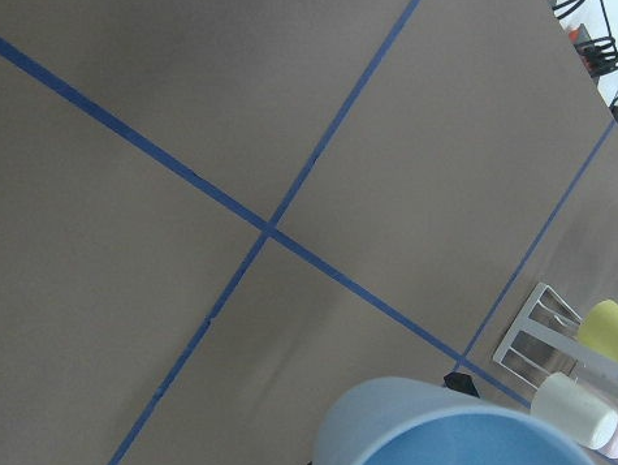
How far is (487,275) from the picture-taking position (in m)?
0.81

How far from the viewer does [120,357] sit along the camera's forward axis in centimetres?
53.1

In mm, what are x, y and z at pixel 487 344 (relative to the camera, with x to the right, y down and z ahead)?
(247, 155, 856)

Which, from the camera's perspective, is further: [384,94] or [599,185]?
[599,185]

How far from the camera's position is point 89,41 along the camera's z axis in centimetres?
43.6

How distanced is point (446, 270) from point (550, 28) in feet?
1.02

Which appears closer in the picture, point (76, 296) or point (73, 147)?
point (73, 147)

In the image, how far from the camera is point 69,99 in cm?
44.1

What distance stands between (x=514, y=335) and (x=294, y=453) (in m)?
0.37

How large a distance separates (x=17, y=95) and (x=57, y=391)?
0.815 feet

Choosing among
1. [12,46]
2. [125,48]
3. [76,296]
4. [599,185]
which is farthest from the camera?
[599,185]

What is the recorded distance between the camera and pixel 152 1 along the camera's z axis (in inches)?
17.88

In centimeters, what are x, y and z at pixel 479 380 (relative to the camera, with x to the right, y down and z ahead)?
(24.1, 21.0, 87.4)

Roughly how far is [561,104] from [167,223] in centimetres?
53.8

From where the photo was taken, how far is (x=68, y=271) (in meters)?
0.48

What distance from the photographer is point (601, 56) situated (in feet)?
2.89

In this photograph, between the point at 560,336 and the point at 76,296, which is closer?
the point at 76,296

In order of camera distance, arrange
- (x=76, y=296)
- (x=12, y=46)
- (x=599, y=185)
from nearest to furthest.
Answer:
1. (x=12, y=46)
2. (x=76, y=296)
3. (x=599, y=185)

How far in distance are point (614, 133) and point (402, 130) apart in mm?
406

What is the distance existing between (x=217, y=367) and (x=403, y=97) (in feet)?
1.09

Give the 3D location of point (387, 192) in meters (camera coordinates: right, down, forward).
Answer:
(0.084, -0.044, 0.657)

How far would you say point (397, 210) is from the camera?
2.213ft

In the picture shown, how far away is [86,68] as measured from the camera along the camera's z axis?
1.447 feet
